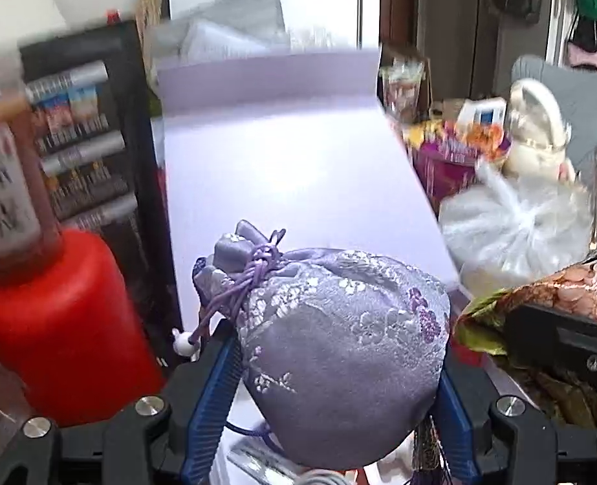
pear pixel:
Not in the image
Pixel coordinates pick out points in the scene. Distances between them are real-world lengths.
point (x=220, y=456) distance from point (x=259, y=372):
19 centimeters
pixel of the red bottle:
(x=63, y=324)
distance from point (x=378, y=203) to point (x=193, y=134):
18 centimeters
